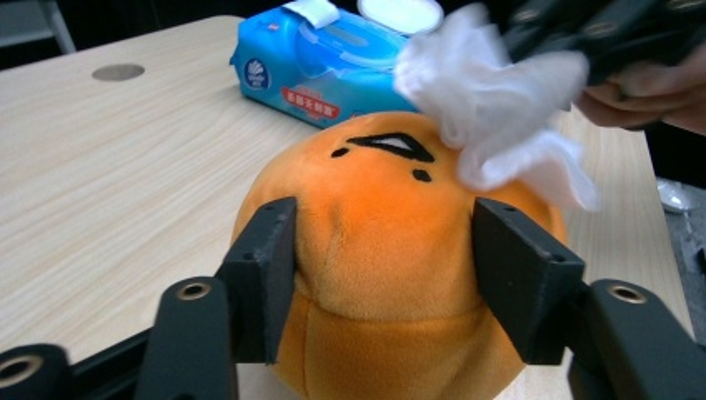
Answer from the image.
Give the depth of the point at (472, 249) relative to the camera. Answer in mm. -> The camera is 95 millimeters from the point at (472, 249).
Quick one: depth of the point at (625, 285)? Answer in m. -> 0.068 meters or so.
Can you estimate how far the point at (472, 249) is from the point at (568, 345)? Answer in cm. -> roughly 3.1 centimeters
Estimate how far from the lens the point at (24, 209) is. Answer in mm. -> Depth: 224 millimeters.
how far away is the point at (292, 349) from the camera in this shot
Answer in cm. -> Maybe 9.3 centimeters.
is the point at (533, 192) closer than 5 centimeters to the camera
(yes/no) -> No
